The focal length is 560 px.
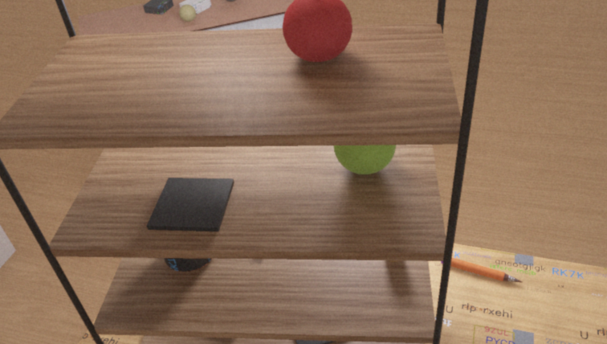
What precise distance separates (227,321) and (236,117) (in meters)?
0.304

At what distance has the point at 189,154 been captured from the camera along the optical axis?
2.344ft

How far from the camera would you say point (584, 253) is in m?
2.101

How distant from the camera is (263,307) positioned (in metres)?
0.704

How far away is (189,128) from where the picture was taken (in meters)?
0.496

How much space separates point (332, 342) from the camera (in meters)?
0.827

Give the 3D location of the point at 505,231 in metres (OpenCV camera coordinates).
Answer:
(0.808, 0.239, 2.216)

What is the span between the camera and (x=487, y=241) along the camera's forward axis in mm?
2185

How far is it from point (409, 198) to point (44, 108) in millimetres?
389

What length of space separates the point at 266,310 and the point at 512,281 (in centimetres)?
43.5

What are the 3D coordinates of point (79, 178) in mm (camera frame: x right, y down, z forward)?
(-1084, 29, 2701)

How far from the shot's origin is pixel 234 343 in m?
0.839

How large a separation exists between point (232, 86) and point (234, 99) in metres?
0.024

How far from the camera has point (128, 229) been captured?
0.618 metres

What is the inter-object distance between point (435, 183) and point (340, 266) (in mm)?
188

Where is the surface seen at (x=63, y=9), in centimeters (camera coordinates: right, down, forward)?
(-27.4, -18.6, 64.0)

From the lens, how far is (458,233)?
7.315 ft
